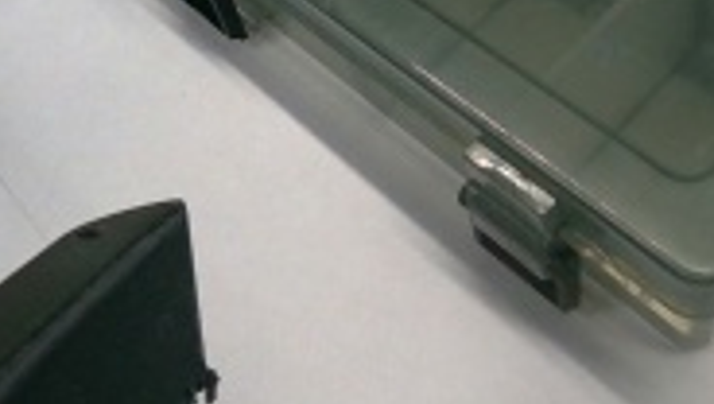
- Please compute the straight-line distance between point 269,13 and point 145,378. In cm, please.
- 15.4 centimetres
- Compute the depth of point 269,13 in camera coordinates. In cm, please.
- 22.4 centimetres
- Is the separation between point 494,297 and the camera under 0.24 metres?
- yes
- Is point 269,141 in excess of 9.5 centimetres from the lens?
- yes
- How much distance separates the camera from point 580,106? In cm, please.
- 14.7 centimetres
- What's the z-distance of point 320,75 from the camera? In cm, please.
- 22.9 centimetres
